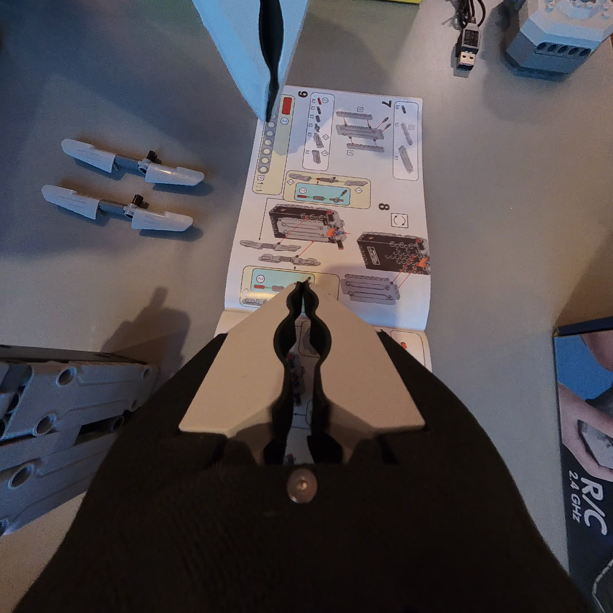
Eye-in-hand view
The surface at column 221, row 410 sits 0.068 metres from the camera.
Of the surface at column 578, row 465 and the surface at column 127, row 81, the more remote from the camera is the surface at column 127, row 81.
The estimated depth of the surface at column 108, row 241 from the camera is 0.168 metres.
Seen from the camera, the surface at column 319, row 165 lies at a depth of 0.183 metres.
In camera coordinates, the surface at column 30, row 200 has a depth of 0.173 metres.
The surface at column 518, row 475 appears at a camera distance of 0.144 metres.
